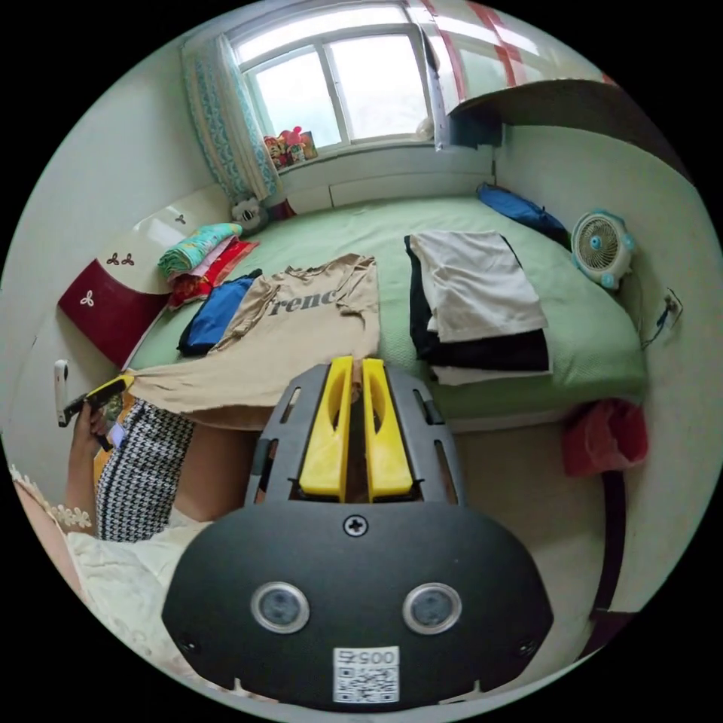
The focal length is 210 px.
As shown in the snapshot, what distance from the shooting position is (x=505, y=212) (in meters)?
0.808

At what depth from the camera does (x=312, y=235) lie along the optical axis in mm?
1020

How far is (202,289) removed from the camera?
2.812ft

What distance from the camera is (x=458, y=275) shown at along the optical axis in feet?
1.227

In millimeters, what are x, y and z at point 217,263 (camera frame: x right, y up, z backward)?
(-832, 572, -939)

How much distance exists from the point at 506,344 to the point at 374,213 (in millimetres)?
1171

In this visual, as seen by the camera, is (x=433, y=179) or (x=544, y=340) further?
(x=433, y=179)

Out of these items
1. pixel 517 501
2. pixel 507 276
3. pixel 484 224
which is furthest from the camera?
pixel 484 224

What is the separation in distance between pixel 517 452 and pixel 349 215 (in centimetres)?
153.6

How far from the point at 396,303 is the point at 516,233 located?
73.6 centimetres

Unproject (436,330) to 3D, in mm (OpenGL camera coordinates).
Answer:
(126, 58, -350)

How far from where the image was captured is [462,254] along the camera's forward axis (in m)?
0.396

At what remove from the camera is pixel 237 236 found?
1075mm

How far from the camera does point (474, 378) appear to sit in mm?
354

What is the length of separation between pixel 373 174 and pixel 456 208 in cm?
74.9

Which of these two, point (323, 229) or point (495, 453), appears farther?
point (323, 229)

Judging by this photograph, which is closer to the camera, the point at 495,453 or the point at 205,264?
the point at 495,453

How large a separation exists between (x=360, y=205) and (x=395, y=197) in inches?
11.50

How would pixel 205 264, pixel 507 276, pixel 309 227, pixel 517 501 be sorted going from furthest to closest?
pixel 309 227, pixel 205 264, pixel 517 501, pixel 507 276

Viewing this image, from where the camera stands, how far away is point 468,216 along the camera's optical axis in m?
0.851

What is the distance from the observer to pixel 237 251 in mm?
1060

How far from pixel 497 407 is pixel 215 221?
202.1 cm

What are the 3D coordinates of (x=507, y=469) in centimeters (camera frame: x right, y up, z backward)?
(53.2, -39.0, -61.4)
